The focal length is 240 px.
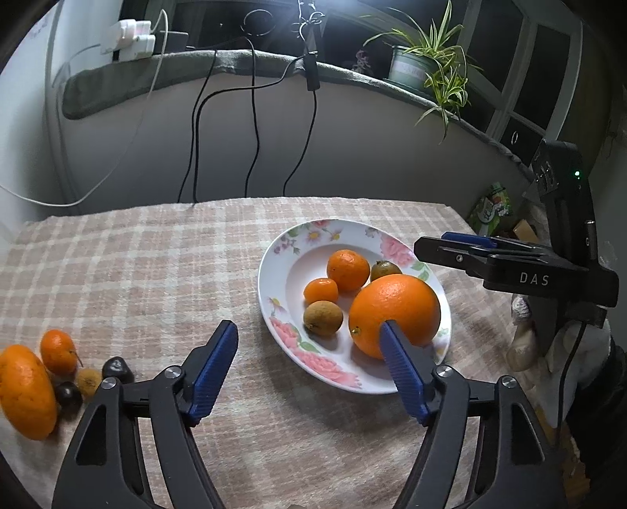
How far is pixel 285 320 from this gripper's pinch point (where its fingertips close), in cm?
4.6

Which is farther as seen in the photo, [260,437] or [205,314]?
[205,314]

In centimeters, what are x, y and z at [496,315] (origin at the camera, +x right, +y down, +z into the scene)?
(25.8, 7.6, 25.2)

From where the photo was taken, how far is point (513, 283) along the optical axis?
10.3cm

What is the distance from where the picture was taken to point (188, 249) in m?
0.226

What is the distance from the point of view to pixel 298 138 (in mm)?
401

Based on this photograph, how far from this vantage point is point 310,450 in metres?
0.126

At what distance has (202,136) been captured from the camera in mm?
341

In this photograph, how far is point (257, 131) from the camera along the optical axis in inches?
14.55

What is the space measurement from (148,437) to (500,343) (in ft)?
1.203

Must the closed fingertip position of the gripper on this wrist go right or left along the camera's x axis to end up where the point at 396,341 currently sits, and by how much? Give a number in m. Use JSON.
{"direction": "right", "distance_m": 0.038}

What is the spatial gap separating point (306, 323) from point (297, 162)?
0.353 meters

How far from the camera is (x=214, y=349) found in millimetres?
90

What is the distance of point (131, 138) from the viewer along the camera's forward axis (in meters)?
0.287

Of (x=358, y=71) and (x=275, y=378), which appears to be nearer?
(x=275, y=378)

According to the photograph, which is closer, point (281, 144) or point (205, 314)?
point (205, 314)

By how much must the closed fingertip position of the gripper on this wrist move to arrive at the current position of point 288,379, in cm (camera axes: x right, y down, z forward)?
(-1.5, 5.3, 3.2)

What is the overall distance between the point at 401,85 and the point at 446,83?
0.146 m

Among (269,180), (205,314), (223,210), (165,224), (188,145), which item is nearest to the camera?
(205,314)

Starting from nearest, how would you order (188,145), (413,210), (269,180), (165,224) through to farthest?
(165,224), (188,145), (413,210), (269,180)

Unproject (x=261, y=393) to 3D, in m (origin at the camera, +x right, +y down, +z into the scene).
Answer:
(-0.034, 0.095, 0.151)

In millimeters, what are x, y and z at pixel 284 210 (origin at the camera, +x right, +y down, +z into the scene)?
(-32, -64, 307)

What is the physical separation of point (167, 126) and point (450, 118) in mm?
599

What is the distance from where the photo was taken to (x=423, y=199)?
0.615m

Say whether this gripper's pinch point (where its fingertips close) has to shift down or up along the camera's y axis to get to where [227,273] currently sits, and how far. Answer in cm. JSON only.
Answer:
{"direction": "up", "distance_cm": 2.3}

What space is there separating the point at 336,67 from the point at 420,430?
0.507 metres

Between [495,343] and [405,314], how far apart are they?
188mm
